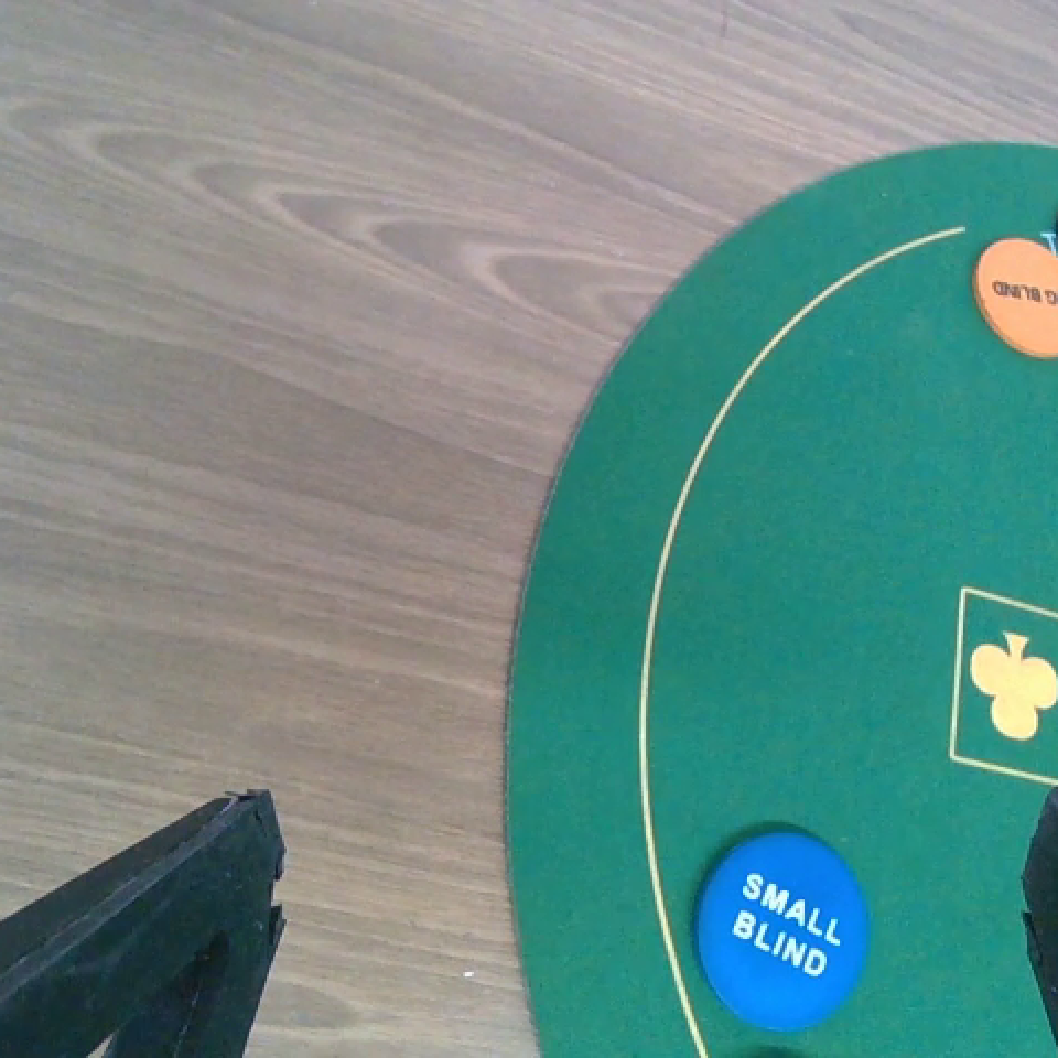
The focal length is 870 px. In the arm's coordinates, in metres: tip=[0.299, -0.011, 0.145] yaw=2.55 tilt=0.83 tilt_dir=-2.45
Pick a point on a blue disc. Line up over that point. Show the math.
Blue disc: at (781, 915)
Where the gripper would land: (490, 845)
Offset right in the picture ≈ 0.076 m
Offset up in the picture ≈ -0.018 m
Picture right, in the arm's axes = (cos(yaw), sin(yaw)) = (cos(2.55), sin(2.55)) = (-0.830, 0.558)
Picture up, in the arm's axes = (-sin(yaw), cos(yaw)) = (-0.558, -0.830)
Move = offset right · picture right + offset up · picture up = 0.076 · (-0.830, 0.558) + (-0.018) · (-0.558, -0.830) = (-0.053, 0.057) m
New position = tip + move = (0.299, -0.011) + (-0.053, 0.057) = (0.246, 0.046) m
Length of the move = √((-0.053)² + 0.057²) = 0.078 m
Lined up before moving (within 0.02 m)? 0.078 ≥ 0.02, so no
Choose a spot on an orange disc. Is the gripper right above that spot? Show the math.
Orange disc: at (1030, 296)
Where the gripper would land: (490, 845)
Offset right in the picture ≈ 0.189 m
Offset up in the picture ≈ 0.191 m
Picture right, in the arm's axes = (cos(yaw), sin(yaw)) = (cos(2.55), sin(2.55)) = (-0.830, 0.558)
Picture up, in the arm's axes = (-sin(yaw), cos(yaw)) = (-0.558, -0.830)
Move = offset right · picture right + offset up · picture up = 0.189 · (-0.830, 0.558) + 0.191 · (-0.558, -0.830) = (-0.263, -0.053) m
New position = tip + move = (0.299, -0.011) + (-0.263, -0.053) = (0.036, -0.064) m
Length of the move = √((-0.263)² + (-0.053)²) = 0.268 m
Lined up (within 0.02 m)? 0.268 ≥ 0.02, so no
